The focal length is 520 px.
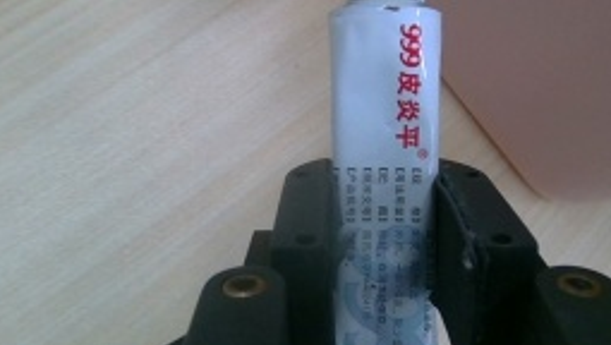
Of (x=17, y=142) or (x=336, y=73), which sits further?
(x=17, y=142)

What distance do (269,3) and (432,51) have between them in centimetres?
10.6

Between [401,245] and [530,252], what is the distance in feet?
0.087

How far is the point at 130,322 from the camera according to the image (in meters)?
0.160

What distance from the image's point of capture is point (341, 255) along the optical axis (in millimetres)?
98

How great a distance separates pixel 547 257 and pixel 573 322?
155 millimetres

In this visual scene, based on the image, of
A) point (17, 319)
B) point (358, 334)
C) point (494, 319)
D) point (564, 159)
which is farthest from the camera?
point (564, 159)

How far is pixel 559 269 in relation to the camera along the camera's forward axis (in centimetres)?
7.4

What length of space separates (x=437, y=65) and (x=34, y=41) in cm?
13.1

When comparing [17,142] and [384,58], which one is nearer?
[384,58]

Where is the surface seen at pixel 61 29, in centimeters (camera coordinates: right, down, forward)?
(-7.7, -4.5, 16.8)

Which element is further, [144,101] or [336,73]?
[144,101]

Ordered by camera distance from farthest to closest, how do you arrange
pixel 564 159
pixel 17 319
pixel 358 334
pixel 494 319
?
pixel 564 159, pixel 17 319, pixel 358 334, pixel 494 319

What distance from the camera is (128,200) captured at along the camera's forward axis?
16.5 centimetres

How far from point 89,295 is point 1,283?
0.024 meters

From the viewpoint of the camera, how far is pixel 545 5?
14.1 centimetres

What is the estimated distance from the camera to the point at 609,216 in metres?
0.217

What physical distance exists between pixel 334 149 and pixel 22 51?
11.8cm

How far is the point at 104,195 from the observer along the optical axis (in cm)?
16.4

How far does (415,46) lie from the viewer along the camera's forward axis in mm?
94

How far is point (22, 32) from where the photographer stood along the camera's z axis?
6.51 inches

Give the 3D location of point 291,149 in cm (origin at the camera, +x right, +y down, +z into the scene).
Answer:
(-0.5, -0.8, 18.2)

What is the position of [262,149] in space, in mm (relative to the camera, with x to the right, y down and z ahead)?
(-14, -8, 179)
